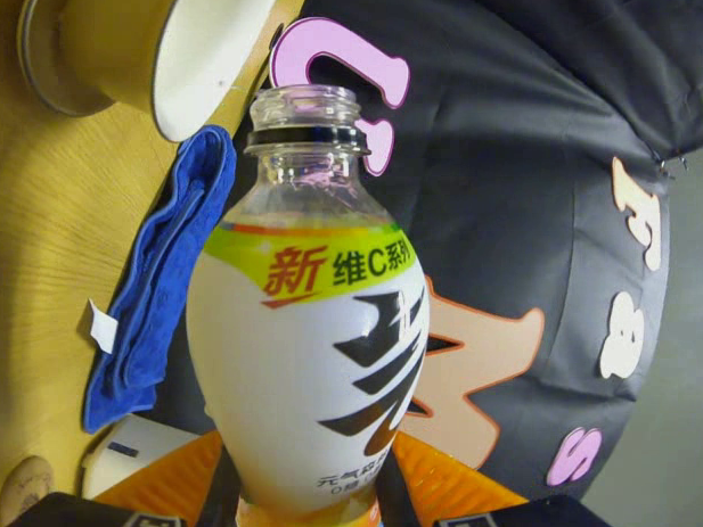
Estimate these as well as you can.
Give the depth of the bottle at pixel x=308, y=338 relative to the camera. Roughly is fine. -> 7 cm
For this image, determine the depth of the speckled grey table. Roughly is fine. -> No speckled grey table in view
Give the pixel coordinates of the towel. -> x=160, y=281
I'm wondering how far point x=326, y=36 is from point x=106, y=224. Roughly is fine. -> 62 cm
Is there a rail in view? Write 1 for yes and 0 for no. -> 0
